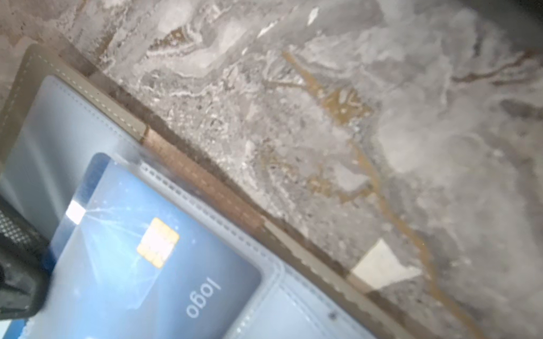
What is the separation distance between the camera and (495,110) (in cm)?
9.0

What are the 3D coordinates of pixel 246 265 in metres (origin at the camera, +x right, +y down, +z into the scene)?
(-0.007, 0.022, 0.089)

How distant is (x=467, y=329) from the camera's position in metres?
0.09

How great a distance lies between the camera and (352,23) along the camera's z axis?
98 mm

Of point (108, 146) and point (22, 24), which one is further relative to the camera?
point (22, 24)

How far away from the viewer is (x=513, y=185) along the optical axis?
0.09 meters

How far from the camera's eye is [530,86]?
0.293 feet

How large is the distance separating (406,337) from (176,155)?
69 mm

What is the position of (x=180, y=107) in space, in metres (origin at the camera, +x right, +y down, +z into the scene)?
(-0.028, -0.018, 0.107)

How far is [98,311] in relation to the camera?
3.65 inches

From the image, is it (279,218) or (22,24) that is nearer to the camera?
(279,218)

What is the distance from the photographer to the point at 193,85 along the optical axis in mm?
106

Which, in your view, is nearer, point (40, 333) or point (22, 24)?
point (40, 333)

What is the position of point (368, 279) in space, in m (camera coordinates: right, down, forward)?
(0.021, 0.025, 0.092)

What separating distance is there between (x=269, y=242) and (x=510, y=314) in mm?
49

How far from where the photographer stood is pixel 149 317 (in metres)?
0.09

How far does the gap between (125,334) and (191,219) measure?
0.121 feet

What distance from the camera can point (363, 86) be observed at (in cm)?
9.6

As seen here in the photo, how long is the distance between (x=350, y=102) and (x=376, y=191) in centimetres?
2.1

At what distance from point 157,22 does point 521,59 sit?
0.296 ft

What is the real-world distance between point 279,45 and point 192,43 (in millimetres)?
26
